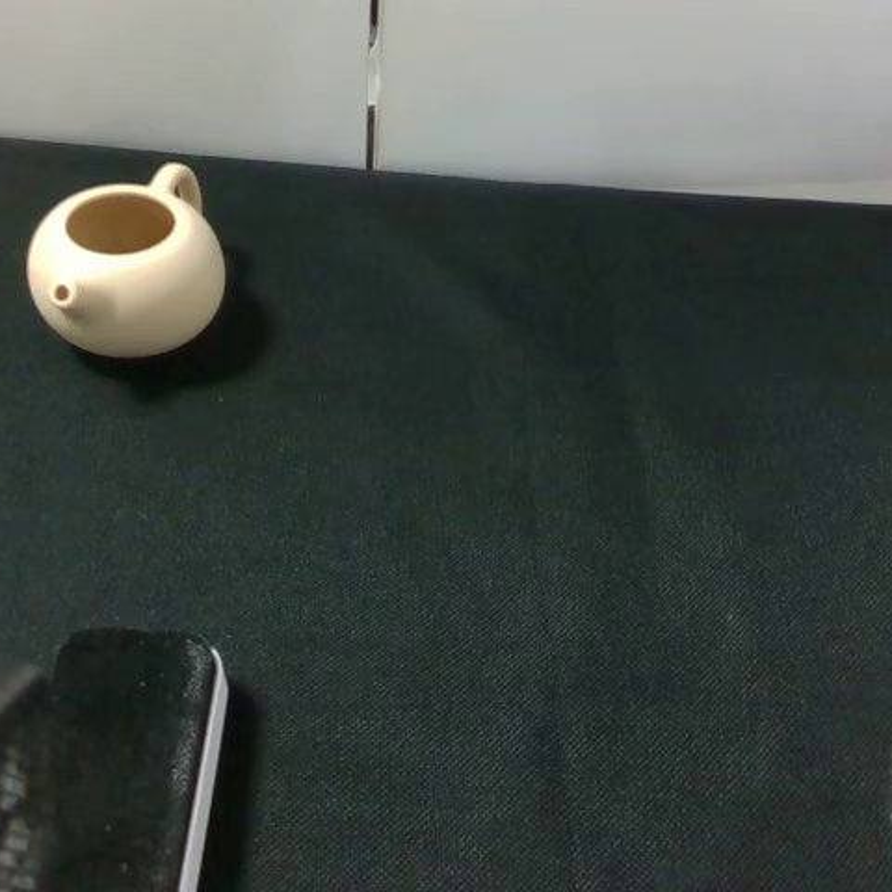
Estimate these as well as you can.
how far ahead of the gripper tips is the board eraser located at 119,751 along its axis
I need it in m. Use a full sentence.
The gripper's remaining advance to be level with the board eraser located at 119,751 is 0.20 m.
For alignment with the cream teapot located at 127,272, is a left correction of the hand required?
yes
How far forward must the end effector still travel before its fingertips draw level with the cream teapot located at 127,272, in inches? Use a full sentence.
Only counting the approach direction, the cream teapot located at 127,272 is forward of the fingertip plane by 15 in.
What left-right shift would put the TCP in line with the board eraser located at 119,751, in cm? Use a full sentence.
Laterally, the board eraser located at 119,751 lies away from the gripper tips by 10 cm to the left.
